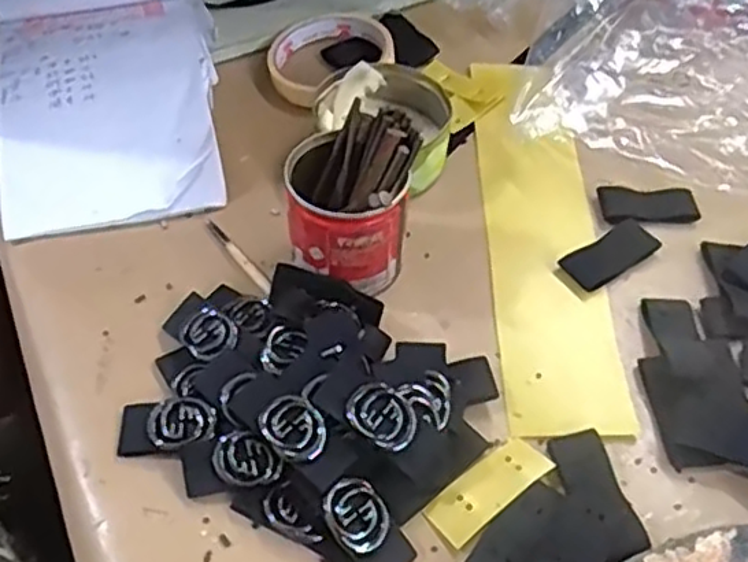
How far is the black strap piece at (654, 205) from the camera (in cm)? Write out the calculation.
Opposite edges: (599, 204), (696, 202)
Physical span: about 5.9 cm
Span in the image = sqrt((696 - 599)^2 + (204 - 202)^2) = 97 px
Focal length: about 790 px
Distance from the camera = focal length * physical span / span in the image = 790 * 5.9 / 97 = 48.1 cm
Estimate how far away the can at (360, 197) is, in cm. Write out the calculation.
Opposite edges: (359, 98), (359, 291)
Physical span: about 10.3 cm
Span in the image = 291 - 98 = 193 px
Distance from the camera = focal length * physical span / span in the image = 790 * 10.3 / 193 = 42.2 cm
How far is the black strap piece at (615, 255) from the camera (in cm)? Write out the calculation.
Opposite edges: (571, 278), (647, 232)
Physical span: about 5.2 cm
Span in the image = sqrt((647 - 571)^2 + (278 - 232)^2) = 89 px
Distance from the camera = focal length * physical span / span in the image = 790 * 5.2 / 89 = 46.2 cm
